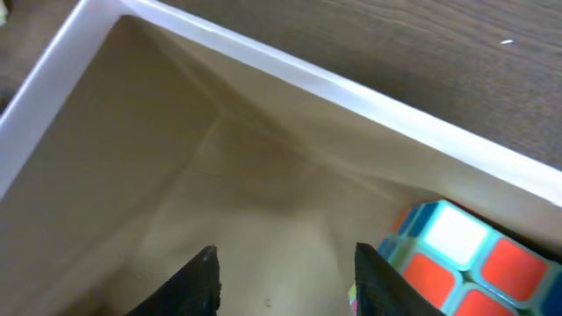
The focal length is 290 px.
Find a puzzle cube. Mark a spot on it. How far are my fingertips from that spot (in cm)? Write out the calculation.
Where the fingertips would meet: pixel (277, 261), depth ≈ 9.5 cm
Puzzle cube: pixel (512, 271), depth ≈ 9.1 cm
Forward = object depth − fingertip depth = 9.1 − 9.5 = -0.4 cm
Right of the fingertips ≈ 7.5 cm
Down from the fingertips ≈ 0.2 cm
Total distance = √(forward² + right² + down²) = √((-0.4)² + 7.5² + 0.2²) = 7.5 cm
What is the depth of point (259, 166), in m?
0.176
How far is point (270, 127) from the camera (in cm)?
17.0
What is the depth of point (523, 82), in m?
0.161
